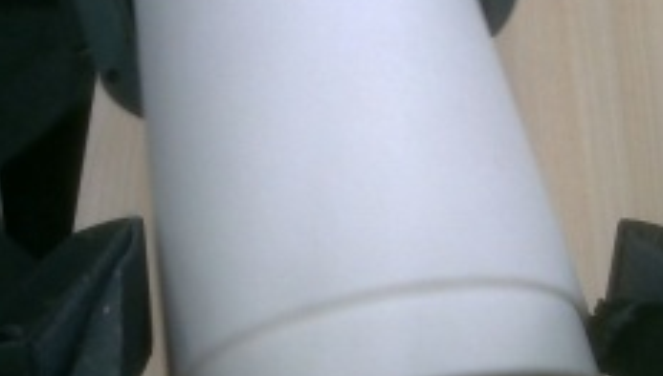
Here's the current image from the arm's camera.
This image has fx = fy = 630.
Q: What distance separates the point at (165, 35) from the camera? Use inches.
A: Approx. 4.6 inches.
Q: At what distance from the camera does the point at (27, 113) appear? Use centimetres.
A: Approx. 28.9 centimetres.
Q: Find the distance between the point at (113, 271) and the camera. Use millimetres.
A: Approx. 81 millimetres.
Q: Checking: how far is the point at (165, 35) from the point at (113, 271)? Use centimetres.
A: Approx. 5.4 centimetres.
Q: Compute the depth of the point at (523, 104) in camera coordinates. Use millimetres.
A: Approx. 253 millimetres.
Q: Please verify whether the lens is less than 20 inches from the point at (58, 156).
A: Yes.
